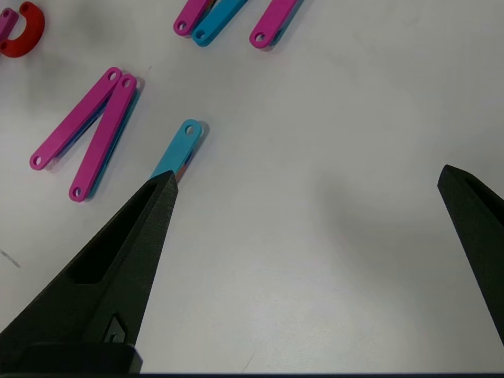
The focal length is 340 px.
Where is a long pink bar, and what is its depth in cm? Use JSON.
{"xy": [59, 139], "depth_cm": 33.1}
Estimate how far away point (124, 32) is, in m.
0.35
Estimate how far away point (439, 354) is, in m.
0.22
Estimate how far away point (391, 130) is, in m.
0.26
